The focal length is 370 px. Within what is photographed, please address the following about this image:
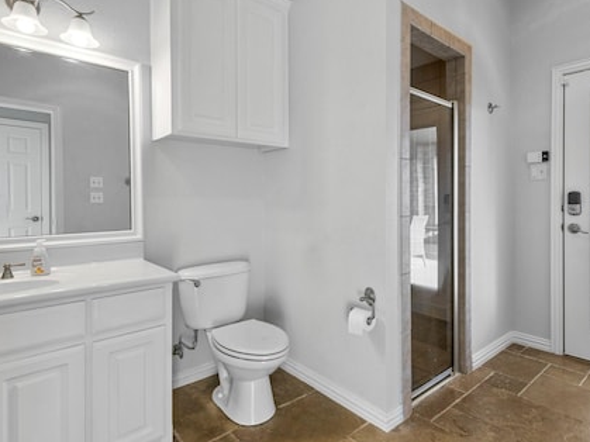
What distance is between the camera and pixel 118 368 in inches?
63.9

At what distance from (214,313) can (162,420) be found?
623 millimetres

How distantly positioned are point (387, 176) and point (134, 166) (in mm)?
1426

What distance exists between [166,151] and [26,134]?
0.68 m

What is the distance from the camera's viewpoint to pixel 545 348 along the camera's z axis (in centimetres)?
274

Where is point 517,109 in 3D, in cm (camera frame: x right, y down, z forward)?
(176, -89, 279)

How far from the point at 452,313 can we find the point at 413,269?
568mm

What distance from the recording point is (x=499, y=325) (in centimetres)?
276

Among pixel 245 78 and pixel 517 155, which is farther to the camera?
pixel 517 155

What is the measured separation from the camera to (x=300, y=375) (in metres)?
2.41

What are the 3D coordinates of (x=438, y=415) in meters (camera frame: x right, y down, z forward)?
(0.78, 1.05, 2.01)

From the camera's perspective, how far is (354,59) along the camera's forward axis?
1.93m

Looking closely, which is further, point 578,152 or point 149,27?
point 578,152

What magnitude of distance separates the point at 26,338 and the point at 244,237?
4.56ft

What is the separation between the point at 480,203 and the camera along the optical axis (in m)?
2.48

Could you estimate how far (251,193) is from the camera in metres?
2.63

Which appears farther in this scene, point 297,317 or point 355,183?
point 297,317

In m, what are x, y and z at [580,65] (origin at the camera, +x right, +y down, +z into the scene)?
(2.00, -1.09, 2.43)

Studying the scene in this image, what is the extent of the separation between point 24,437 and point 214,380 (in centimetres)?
113

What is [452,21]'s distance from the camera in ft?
7.14

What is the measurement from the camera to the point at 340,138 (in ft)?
6.69
